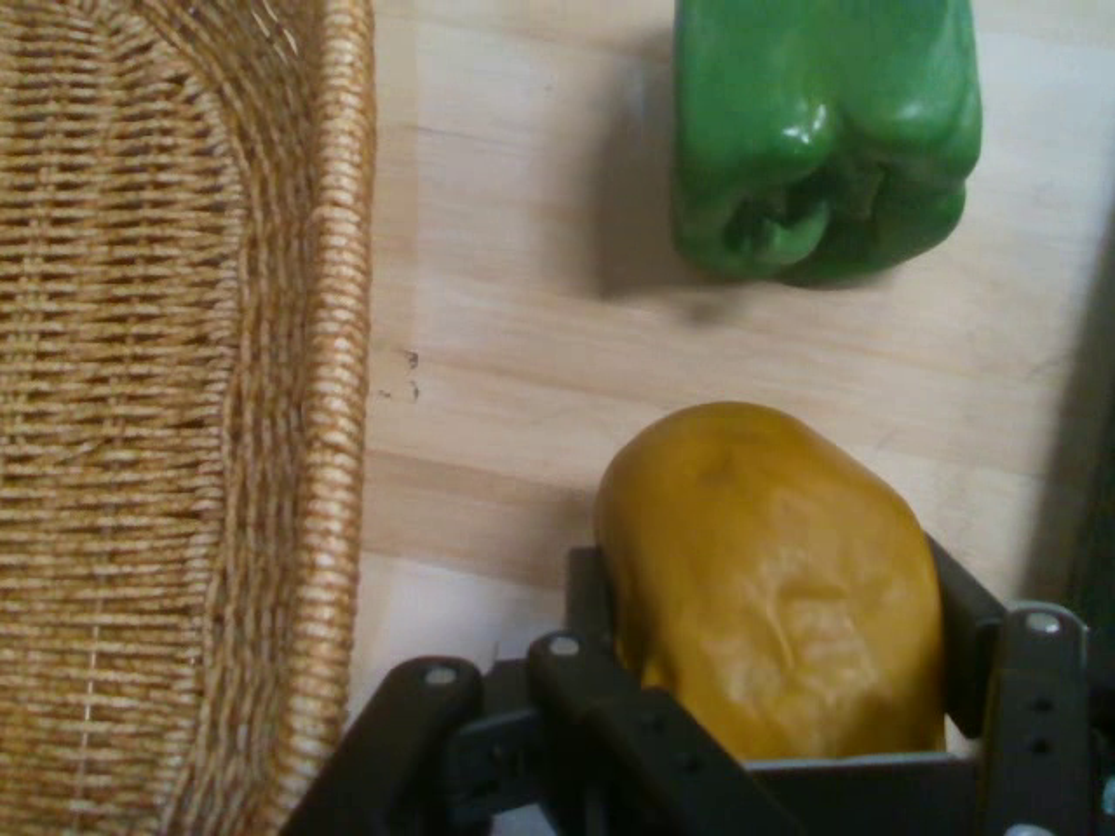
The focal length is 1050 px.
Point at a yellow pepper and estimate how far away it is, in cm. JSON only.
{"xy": [774, 575], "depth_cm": 15.1}
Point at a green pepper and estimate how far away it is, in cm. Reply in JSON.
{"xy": [821, 129], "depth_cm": 20.5}
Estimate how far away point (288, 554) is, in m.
0.234
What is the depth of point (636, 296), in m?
0.260
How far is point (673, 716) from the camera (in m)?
0.111
